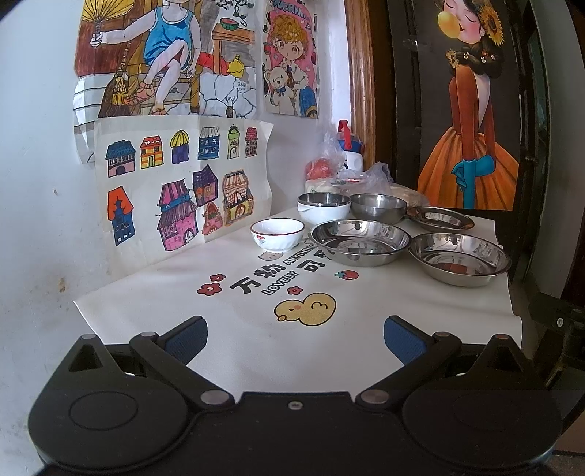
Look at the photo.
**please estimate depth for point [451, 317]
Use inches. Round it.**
10 in.

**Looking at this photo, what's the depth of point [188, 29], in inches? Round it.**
13 in.

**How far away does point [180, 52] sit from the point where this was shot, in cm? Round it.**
33 cm.

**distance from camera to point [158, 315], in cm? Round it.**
28 cm.

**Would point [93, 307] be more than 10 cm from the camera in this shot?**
Yep.

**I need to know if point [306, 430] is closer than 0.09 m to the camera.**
Yep.

